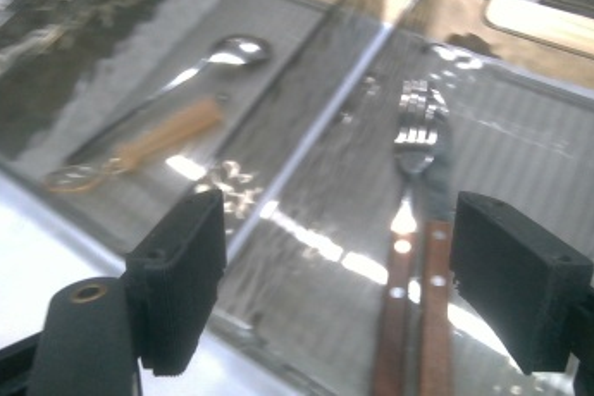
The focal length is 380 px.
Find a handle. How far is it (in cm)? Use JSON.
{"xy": [198, 116], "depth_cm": 26.9}
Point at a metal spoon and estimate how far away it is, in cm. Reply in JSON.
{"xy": [240, 49], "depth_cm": 31.2}
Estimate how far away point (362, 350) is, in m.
0.209
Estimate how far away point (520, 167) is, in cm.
24.6
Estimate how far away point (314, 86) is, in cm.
24.5
